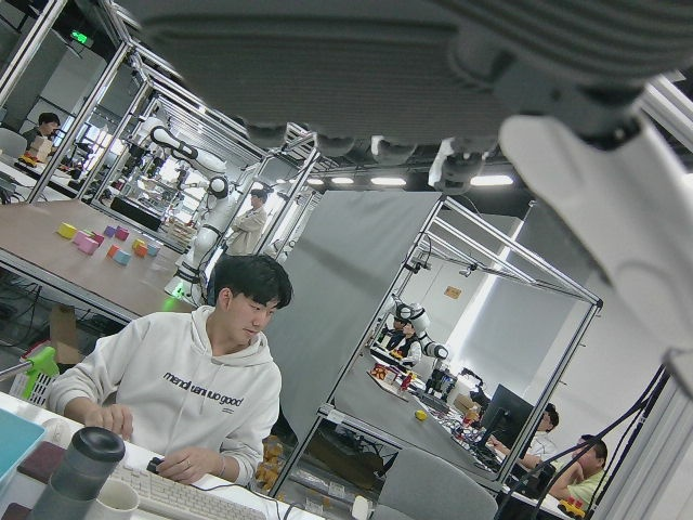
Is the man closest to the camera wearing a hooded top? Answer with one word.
Yes

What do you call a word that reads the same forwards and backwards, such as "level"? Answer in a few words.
A palindrome

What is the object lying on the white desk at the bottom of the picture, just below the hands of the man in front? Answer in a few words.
A computer keyboard

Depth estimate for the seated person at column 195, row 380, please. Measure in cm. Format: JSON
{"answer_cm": 141}

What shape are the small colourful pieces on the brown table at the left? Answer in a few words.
Block-shaped, like cubes

